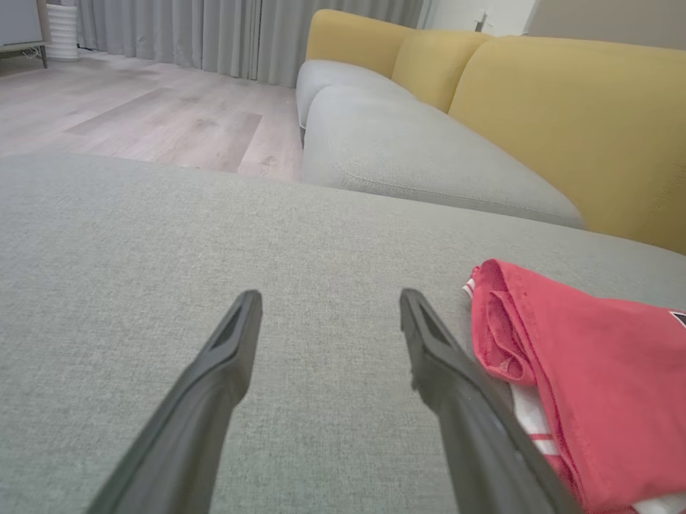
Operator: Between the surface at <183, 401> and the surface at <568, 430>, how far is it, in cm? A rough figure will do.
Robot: Roughly 19 centimeters
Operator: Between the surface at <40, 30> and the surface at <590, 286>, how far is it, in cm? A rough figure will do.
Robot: Roughly 320 centimeters
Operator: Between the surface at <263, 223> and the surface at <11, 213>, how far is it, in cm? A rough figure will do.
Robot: Roughly 20 centimeters
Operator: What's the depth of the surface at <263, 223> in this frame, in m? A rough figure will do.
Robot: Roughly 0.31 meters
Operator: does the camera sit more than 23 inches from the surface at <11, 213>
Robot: No
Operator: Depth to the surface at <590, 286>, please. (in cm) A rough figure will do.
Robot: Roughly 34 centimeters
